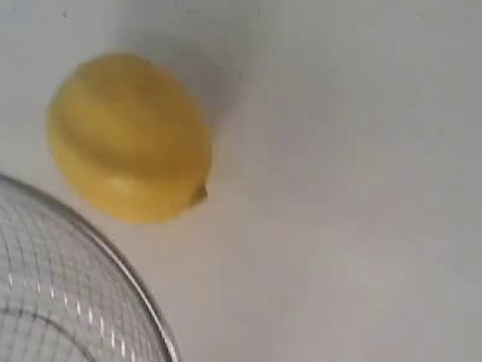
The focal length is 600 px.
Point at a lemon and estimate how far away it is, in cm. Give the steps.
Location: (128, 136)
Edges: (68, 76), (195, 203)
Span in the image = sqrt((195 - 68)**2 + (203 - 76)**2) = 180 px
Actual span ~ 6.3 cm
Distance = focal length * actual span / span in the image = 600 * 6.3 / 180 = 21.0 cm
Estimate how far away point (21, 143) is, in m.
0.274
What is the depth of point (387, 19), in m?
0.258
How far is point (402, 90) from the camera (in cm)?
25.4
